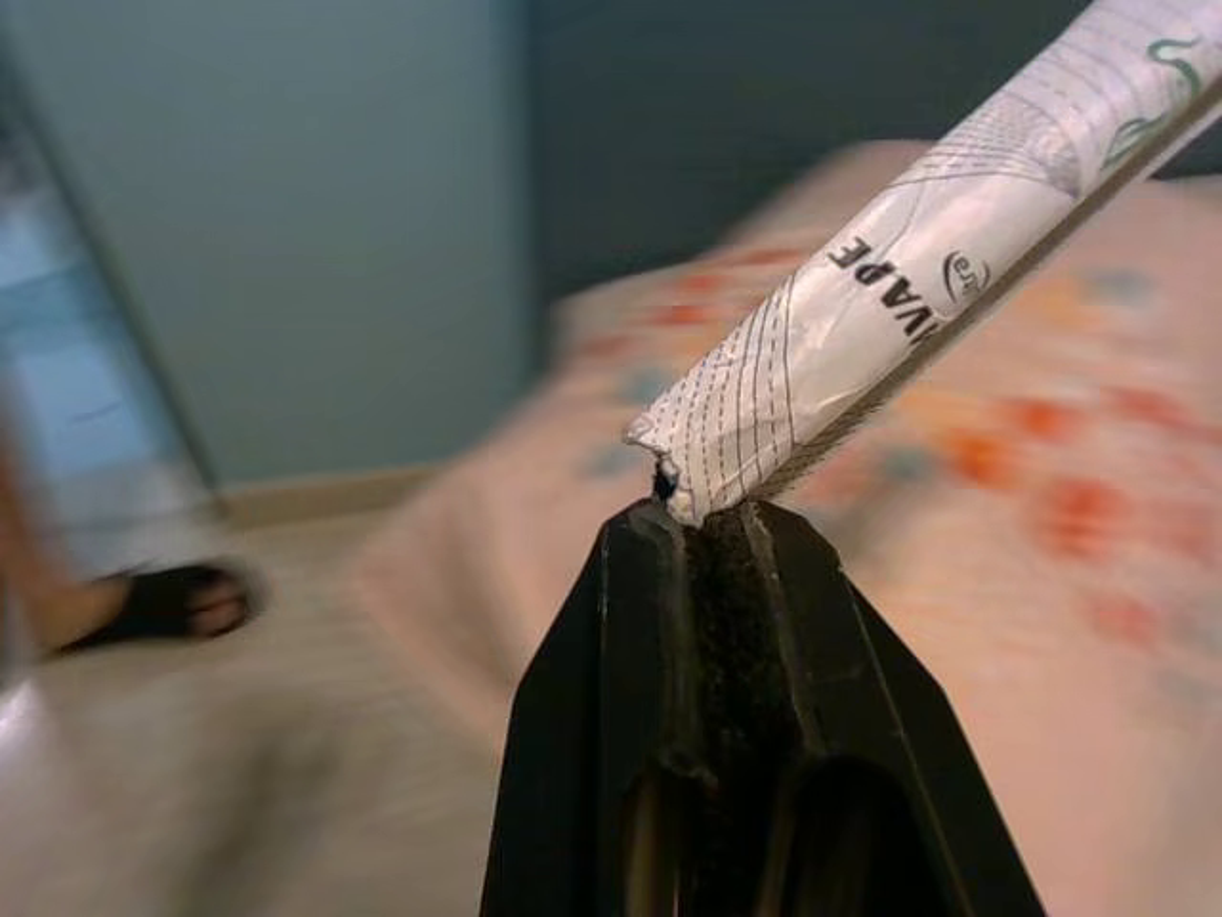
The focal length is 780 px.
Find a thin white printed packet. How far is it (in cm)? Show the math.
Position in the image: (917, 306)
Edge pixels: (886, 189), (984, 300)
Size in the image = sqrt((984 - 886)^2 + (300 - 189)^2) = 148 px
True size ≈ 1.9 cm
Depth = focal length * true size / size in the image = 780 * 1.9 / 148 = 10.0 cm
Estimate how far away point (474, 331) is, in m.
0.91
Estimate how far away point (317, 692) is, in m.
0.89
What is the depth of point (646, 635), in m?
0.07
